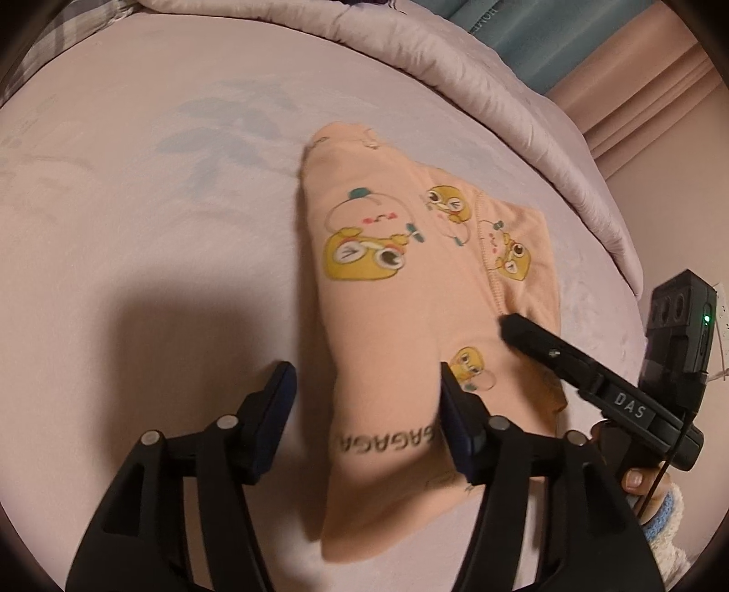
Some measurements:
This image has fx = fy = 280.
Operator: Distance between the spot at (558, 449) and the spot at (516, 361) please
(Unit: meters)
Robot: 0.096 m
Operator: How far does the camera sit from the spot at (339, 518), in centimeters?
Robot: 8.1 cm
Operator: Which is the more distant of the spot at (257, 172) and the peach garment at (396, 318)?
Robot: The spot at (257, 172)
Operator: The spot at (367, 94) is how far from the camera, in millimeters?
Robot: 264 mm
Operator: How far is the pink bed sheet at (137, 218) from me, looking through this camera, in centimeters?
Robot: 11.1 cm
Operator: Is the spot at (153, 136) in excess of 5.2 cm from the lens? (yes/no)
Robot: Yes
